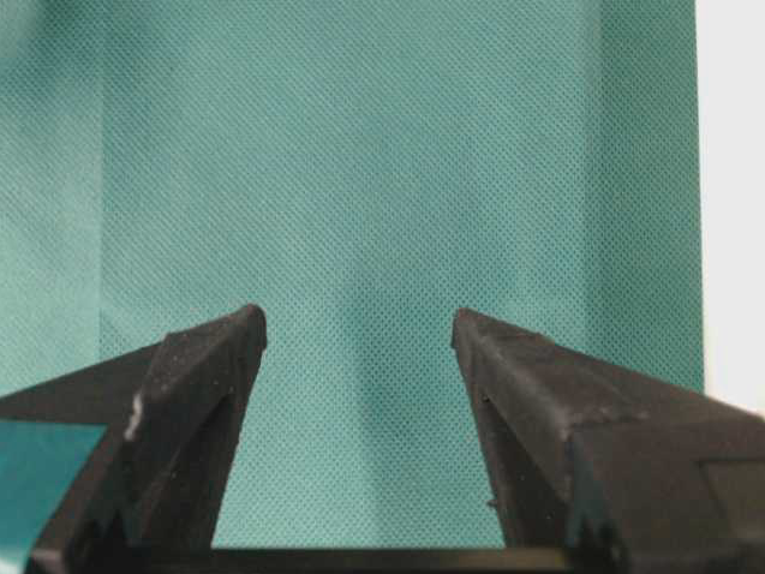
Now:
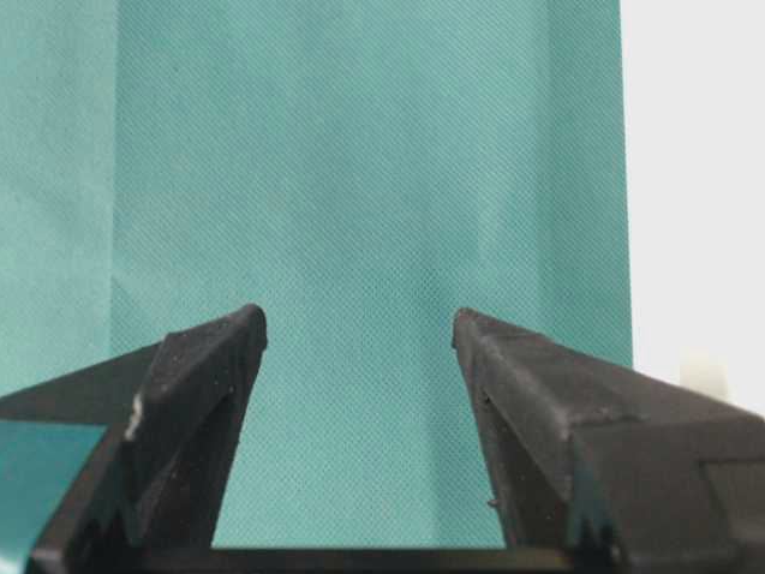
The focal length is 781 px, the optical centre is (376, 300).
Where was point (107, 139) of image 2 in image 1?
[93, 152]
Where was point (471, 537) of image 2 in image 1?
out of view
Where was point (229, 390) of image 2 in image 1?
on the gripper
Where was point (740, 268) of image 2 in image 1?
out of view
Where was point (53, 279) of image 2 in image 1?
[33, 313]
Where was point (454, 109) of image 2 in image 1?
[490, 119]
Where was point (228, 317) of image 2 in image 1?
on the gripper
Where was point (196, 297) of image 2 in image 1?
hidden
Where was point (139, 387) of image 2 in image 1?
on the gripper
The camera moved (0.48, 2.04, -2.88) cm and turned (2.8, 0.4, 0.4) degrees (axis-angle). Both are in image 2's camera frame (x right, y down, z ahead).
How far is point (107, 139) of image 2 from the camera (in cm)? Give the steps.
Match in image 1: (93, 152)
Lens distortion: small
With the camera's turn undone = (93, 152) rotated by (-2.8, -0.4, -0.4) degrees = (88, 193)
Shift in y = 193 - 139 = 54 px
Pixels from centre = 193 - 300 = -107 px
Depth = (focal length × move down - pixels from centre × move ahead) / shift = (781 × 2.04 - (-107) × (-2.88)) / 54 = (1593.24 - 308.16) / 54 = 1285.08 / 54 = 23.8 cm
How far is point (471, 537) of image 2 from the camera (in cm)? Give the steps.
Match in image 1: out of view, so can't triangulate
Estimated depth ≈ 22.7 cm
